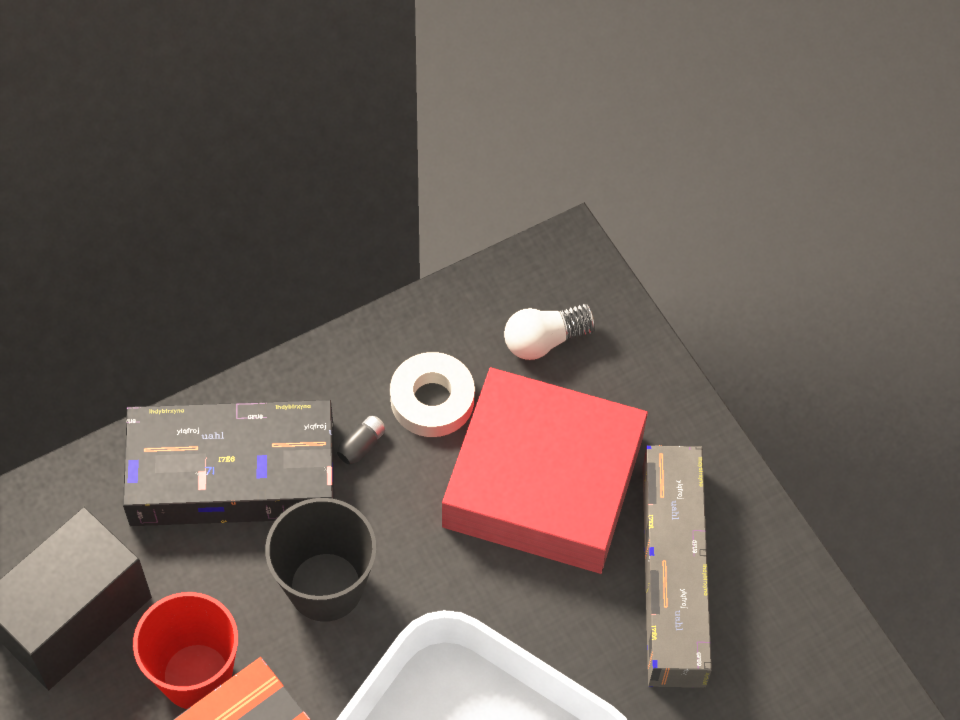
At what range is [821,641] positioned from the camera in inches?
61.34

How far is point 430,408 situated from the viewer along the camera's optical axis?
163.1 centimetres

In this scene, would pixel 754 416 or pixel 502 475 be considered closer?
pixel 502 475

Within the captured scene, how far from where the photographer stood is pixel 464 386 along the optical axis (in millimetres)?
1641

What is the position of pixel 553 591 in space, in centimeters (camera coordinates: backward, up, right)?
(-157.5, -18.4, 5.8)

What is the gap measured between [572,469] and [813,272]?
1.136 metres

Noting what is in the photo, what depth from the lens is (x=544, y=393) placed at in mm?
1607

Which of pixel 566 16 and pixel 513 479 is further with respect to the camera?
pixel 566 16

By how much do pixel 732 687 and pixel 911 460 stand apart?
1.028 m

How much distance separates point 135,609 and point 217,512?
0.325ft

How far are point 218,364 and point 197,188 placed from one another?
0.361 metres

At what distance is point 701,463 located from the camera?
1.587 m

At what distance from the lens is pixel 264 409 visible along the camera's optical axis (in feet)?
5.262

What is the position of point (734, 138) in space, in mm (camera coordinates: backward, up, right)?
(-2734, 305, 350)

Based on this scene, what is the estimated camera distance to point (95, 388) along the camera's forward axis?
225.4 cm

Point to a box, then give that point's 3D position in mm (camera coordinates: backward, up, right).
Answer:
(226, 461), at (-1580, -81, -202)

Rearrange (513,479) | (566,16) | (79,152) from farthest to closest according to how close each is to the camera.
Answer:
1. (566,16)
2. (79,152)
3. (513,479)

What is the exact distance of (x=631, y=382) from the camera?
1668 millimetres
